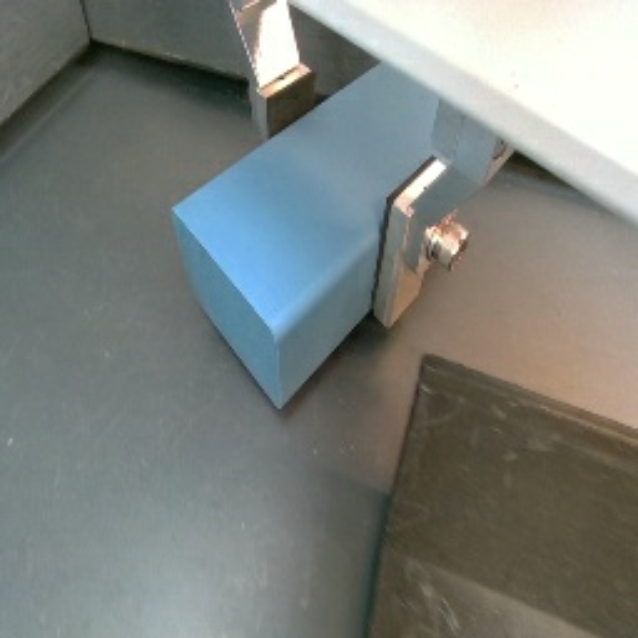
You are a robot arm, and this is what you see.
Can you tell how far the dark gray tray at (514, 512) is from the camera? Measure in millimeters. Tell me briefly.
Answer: 98 mm from the camera.
